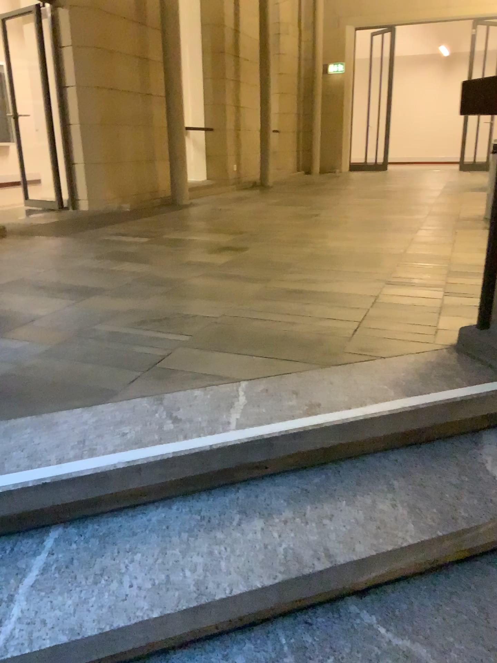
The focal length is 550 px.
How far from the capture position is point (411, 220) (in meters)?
5.00

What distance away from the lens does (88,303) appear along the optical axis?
269 centimetres

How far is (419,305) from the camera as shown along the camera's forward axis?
8.43 ft

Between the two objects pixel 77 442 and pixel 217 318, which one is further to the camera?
pixel 217 318

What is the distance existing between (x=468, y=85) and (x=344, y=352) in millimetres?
1014

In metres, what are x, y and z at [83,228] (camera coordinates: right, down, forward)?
(-1.48, -0.86, 4.95)

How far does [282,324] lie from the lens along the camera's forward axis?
234 centimetres

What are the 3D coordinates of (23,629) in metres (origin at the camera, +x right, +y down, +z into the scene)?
(-0.44, 0.59, 1.08)

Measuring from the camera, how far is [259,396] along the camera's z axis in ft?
5.57

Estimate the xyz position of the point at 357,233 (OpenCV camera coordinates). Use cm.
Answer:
(90, -74, 450)

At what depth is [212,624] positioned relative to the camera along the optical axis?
1.21 metres

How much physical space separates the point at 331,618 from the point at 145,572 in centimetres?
45

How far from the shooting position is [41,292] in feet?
9.45

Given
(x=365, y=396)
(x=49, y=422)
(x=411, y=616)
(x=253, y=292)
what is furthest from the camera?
(x=253, y=292)

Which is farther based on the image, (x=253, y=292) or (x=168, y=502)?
(x=253, y=292)

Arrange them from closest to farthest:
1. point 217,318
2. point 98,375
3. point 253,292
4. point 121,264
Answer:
point 98,375 < point 217,318 < point 253,292 < point 121,264

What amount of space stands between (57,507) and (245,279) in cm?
192

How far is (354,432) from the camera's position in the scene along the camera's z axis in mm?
1563

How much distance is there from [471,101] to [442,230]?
2752 mm

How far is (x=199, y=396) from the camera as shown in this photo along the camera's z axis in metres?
1.70

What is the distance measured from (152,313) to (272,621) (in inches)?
59.6

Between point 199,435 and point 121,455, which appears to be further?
point 199,435

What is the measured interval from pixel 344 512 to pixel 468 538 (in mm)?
305
